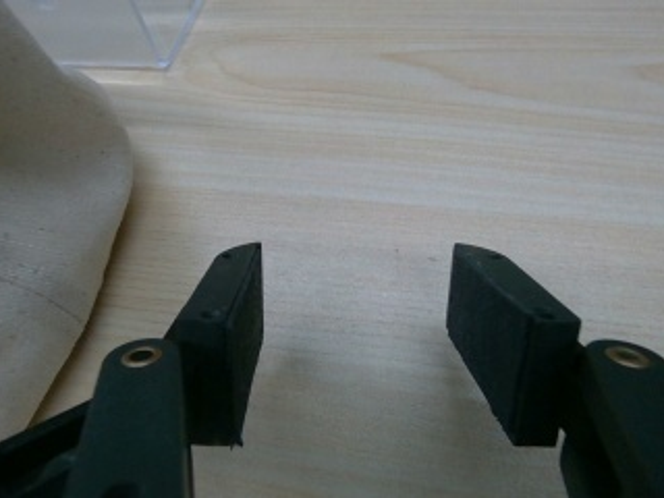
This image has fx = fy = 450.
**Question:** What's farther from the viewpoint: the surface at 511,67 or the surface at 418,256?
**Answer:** surface at 511,67

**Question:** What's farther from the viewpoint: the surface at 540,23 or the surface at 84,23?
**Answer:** surface at 84,23

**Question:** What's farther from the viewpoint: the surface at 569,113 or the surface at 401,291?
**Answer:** surface at 569,113

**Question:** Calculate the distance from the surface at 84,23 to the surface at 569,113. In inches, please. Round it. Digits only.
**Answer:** 8

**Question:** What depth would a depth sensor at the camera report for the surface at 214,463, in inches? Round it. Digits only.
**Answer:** 4

